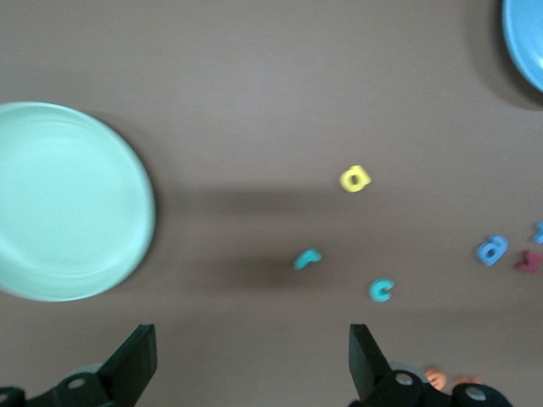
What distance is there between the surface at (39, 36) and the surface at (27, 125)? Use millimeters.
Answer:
87 millimeters.
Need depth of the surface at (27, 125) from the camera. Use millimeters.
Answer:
319 millimeters.
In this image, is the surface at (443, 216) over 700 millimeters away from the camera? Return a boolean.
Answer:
False
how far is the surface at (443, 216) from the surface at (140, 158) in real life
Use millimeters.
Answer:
340 millimeters.
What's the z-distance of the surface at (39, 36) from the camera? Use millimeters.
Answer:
317 millimeters.
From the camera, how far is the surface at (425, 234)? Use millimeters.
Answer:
376 millimeters.
